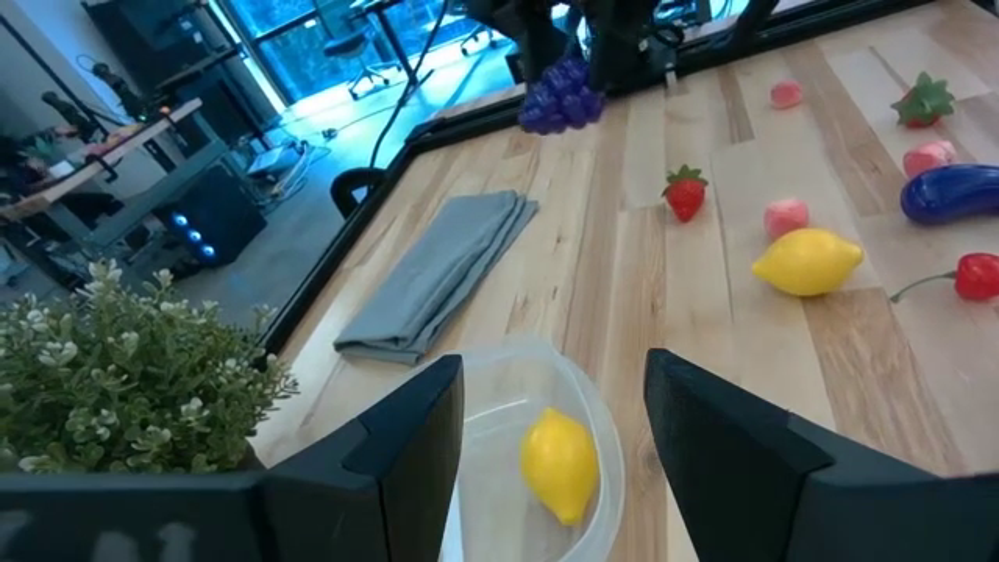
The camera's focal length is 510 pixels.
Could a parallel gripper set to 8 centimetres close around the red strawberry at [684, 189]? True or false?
true
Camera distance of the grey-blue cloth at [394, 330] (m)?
0.444 metres
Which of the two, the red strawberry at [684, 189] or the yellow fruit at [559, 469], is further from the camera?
the red strawberry
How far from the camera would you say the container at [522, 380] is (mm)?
381 millimetres
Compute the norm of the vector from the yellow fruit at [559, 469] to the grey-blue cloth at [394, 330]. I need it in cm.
22.6 centimetres
